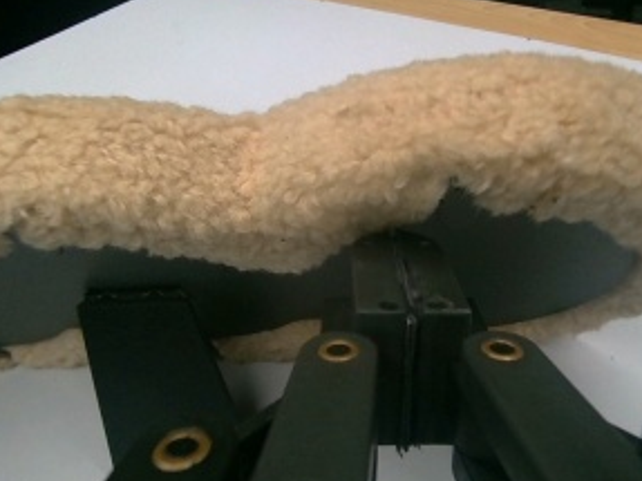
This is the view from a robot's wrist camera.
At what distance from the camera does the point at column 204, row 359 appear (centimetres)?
13.9 centimeters.
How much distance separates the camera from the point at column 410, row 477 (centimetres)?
15.7 centimeters.
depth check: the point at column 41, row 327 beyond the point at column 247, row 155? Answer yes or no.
Yes.
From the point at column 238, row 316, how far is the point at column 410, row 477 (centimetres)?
8.0 centimeters.
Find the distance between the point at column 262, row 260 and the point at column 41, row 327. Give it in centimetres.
12.9 centimeters.
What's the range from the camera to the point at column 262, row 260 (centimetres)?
10.2 centimeters.
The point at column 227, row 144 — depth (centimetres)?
9.3 centimeters.
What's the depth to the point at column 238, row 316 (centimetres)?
17.8 centimeters.
